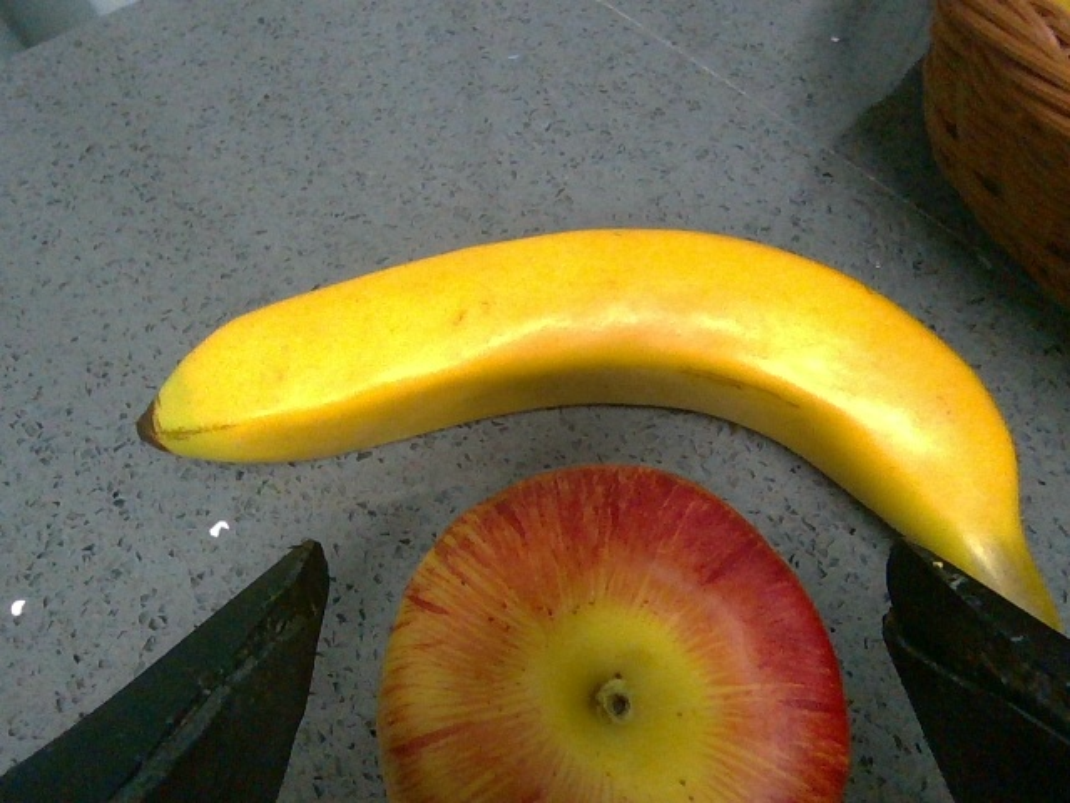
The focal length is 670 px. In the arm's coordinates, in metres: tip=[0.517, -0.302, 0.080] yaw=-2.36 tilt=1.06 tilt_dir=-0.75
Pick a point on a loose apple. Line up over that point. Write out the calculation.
Loose apple: pixel (669, 571)
Going straight down, the gripper lands at: (593, 552)
Gap right in the image ≈ 0.009 m
Gap up in the image ≈ -0.008 m
Image right, in the arm's axes = (cos(yaw), sin(yaw)) = (cos(-2.36), sin(-2.36)) = (-0.710, -0.704)
Image up, in the arm's axes = (-sin(yaw), cos(yaw)) = (0.704, -0.710)
Move = gap right × image right + gap up × image up = 0.009 × (-0.710, -0.704) + (-0.008) × (0.704, -0.710) = (-0.012, -0.001) m
Target = tip + move = (0.517, -0.302) + (-0.012, -0.001) = (0.505, -0.303) m
Length of the move = √((-0.012)² + (-0.001)²) = 0.012 m
Lined up before the move (within 0.02 m)? 0.012 < 0.02, so yes
